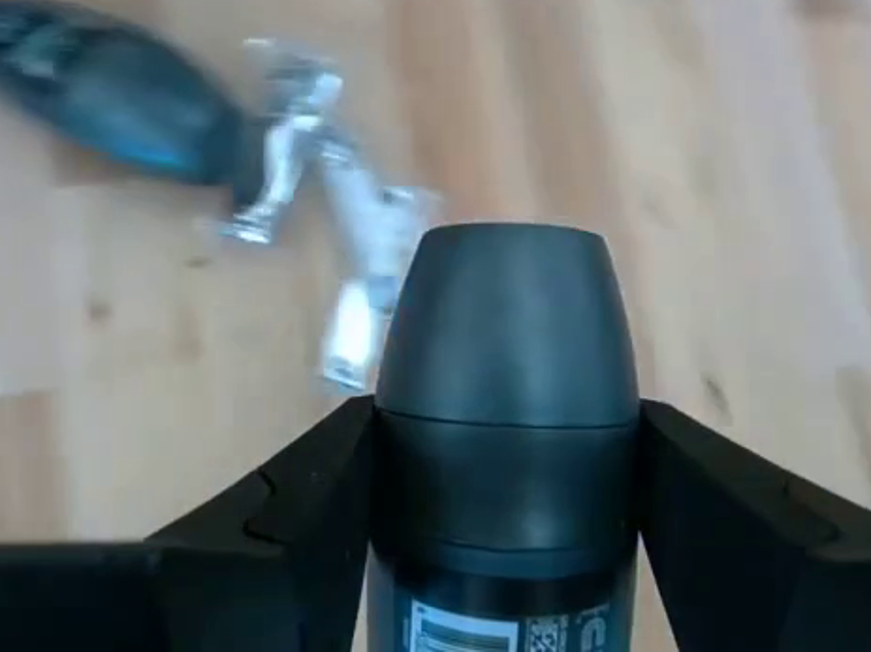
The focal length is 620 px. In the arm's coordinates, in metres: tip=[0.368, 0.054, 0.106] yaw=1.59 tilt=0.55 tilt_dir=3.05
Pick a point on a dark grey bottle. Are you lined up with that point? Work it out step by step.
Dark grey bottle: pixel (505, 378)
Going straight down, the gripper lands at: (502, 421)
Offset right in the picture ≈ -0.004 m
Offset up in the picture ≈ 0.006 m
Picture right, in the arm's axes = (cos(yaw), sin(yaw)) = (cos(1.59), sin(1.59)) = (-0.019, 1.000)
Picture up, in the arm's axes = (-sin(yaw), cos(yaw)) = (-1.000, -0.019)
Move = offset right * picture right + offset up * picture up = -0.004 * (-0.019, 1.000) + 0.006 * (-1.000, -0.019) = (-0.006, -0.004) m
New position = tip + move = (0.368, 0.054) + (-0.006, -0.004) = (0.362, 0.050) m
Length of the move = sqrt((-0.006)^2 + (-0.004)^2) = 0.007 m
Lined up (within 0.02 m)? 0.007 < 0.02, so yes
